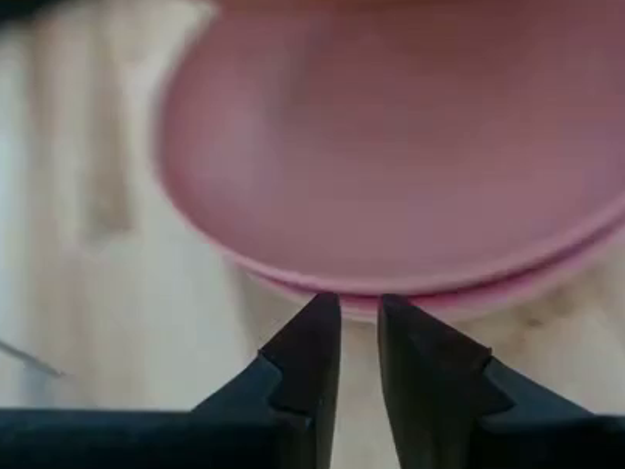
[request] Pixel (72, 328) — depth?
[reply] roughly 23.9cm
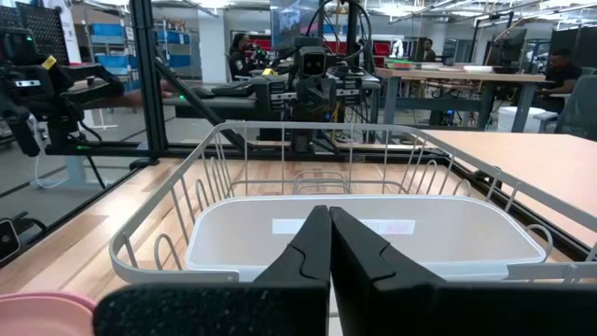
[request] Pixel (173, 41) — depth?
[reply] roughly 413.5cm
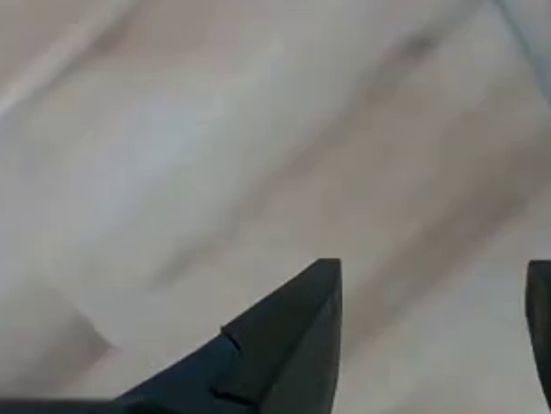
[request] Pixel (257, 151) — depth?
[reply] roughly 21.6cm
